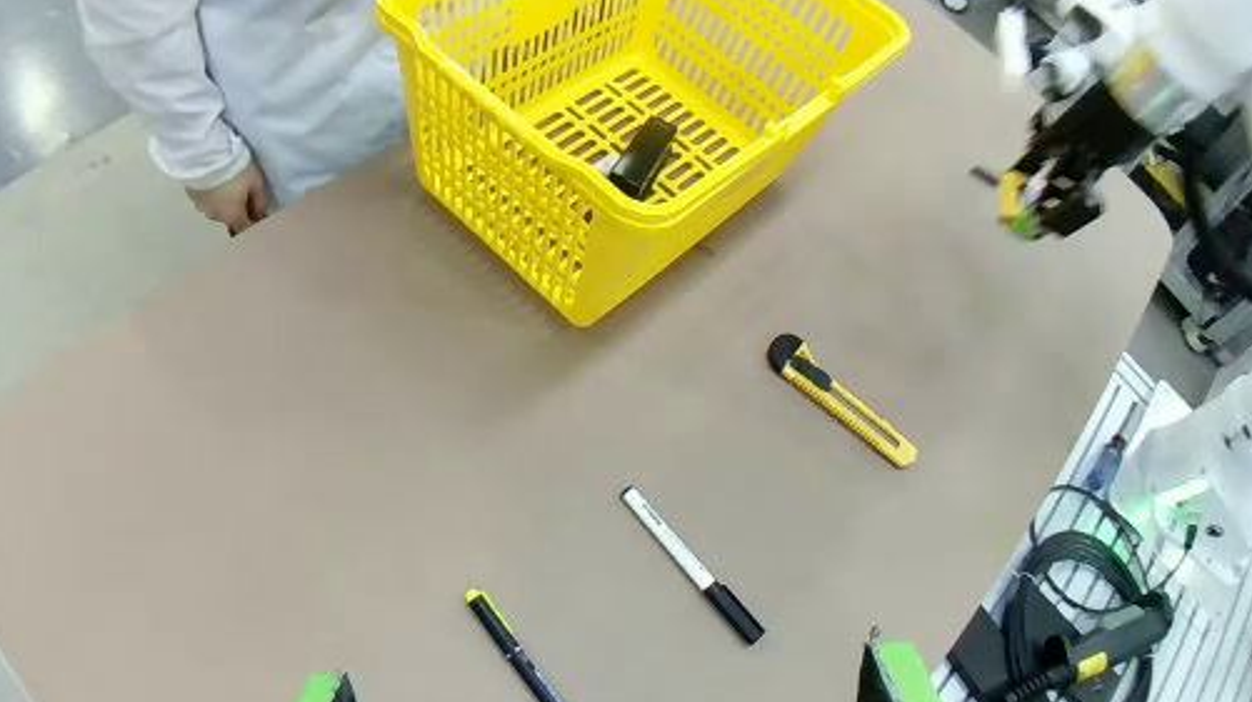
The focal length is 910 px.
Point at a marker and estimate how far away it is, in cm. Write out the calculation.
Position in the image: (713, 590)
Edges: (625, 488), (757, 638)
Size in the image = sqrt((757 - 625)^2 + (638 - 488)^2) = 200 px
Physical size ≈ 13.7 cm
Depth = focal length * physical size / size in the image = 910 * 13.7 / 200 = 62.3 cm
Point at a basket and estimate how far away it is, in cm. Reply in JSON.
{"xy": [658, 3], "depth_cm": 77.0}
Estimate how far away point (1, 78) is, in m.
1.83
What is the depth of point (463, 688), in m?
0.54
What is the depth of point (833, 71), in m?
0.70
